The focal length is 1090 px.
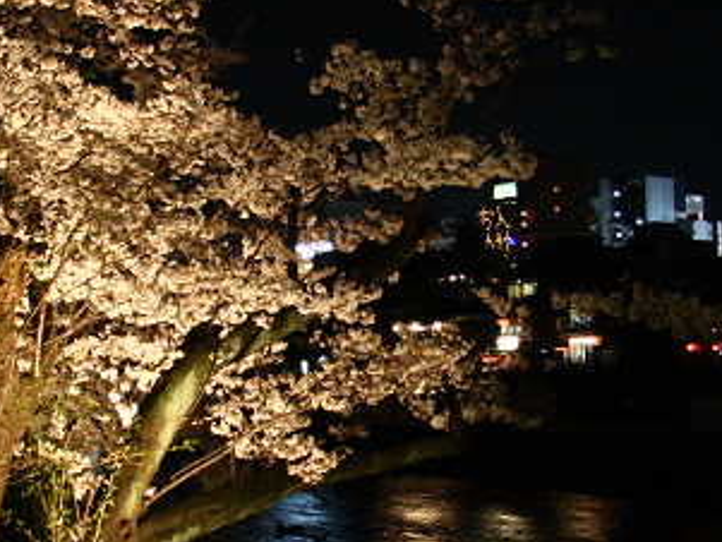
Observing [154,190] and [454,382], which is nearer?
[154,190]

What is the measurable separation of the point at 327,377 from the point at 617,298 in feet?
35.2

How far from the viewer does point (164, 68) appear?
1151 cm

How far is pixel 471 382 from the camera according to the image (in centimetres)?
1388

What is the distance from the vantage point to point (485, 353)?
14201 mm

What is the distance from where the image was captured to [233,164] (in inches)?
447

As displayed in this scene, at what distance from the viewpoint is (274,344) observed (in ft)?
38.4

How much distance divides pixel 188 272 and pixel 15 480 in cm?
270

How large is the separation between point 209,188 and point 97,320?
192 centimetres

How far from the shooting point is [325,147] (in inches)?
454

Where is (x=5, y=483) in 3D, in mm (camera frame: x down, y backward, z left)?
(1964, -9885, 3289)

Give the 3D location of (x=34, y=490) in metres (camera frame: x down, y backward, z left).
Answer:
(2.01, -9.78, 2.99)

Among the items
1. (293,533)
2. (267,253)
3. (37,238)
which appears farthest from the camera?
(293,533)

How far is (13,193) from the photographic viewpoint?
32.2ft

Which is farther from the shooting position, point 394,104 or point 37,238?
point 394,104

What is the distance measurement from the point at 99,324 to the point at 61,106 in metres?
2.50

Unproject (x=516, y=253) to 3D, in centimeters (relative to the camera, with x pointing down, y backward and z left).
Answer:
(-124, -7934, -1111)

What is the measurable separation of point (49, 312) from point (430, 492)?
98.4ft

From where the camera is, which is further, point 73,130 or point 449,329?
point 449,329

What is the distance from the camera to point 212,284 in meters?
10.8

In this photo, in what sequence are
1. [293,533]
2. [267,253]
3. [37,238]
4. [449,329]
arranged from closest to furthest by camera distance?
[37,238] < [267,253] < [449,329] < [293,533]

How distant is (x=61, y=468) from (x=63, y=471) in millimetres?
33

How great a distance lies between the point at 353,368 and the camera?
12.5 meters
